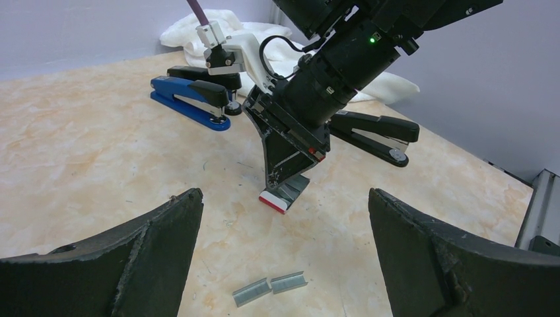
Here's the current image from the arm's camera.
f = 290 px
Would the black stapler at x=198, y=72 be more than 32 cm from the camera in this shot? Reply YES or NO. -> YES.
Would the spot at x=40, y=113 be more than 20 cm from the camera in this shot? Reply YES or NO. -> YES.
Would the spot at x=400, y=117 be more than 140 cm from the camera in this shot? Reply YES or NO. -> NO.
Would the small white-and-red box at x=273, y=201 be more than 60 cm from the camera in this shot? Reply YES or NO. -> NO.
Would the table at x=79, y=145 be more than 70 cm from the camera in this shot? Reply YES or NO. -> NO.
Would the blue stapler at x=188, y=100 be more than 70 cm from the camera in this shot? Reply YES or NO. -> NO.
